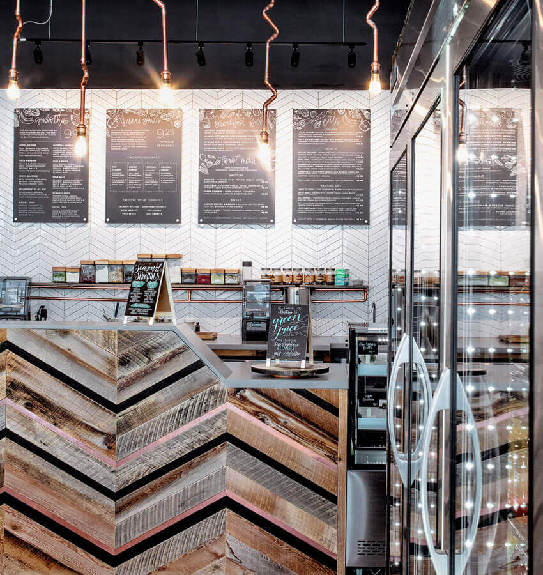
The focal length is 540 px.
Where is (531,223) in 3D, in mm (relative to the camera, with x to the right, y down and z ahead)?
(314, -77, 653)

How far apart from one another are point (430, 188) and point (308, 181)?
3.94 metres

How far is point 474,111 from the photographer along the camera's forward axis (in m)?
0.99

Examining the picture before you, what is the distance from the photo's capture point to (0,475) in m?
2.51

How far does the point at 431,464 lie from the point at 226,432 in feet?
4.31

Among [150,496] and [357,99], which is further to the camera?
[357,99]

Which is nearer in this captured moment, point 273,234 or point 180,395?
point 180,395

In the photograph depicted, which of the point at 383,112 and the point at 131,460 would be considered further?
the point at 383,112

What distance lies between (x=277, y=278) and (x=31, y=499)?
297 cm

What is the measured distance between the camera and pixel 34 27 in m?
4.74

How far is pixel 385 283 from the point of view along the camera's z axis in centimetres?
528

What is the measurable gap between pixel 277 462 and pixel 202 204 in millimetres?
3306

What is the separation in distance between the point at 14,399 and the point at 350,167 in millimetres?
3726

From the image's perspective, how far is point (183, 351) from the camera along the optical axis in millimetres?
2475

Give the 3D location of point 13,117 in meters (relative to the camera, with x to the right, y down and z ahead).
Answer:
(-2.52, -1.66, 5.28)

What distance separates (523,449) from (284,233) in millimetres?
4623

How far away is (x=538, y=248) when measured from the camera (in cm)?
62

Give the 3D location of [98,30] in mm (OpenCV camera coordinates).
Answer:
(-1498, -2228, 4691)

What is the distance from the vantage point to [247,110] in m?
5.22

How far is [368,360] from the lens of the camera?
270 cm

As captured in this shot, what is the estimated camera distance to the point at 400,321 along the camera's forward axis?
1.95m
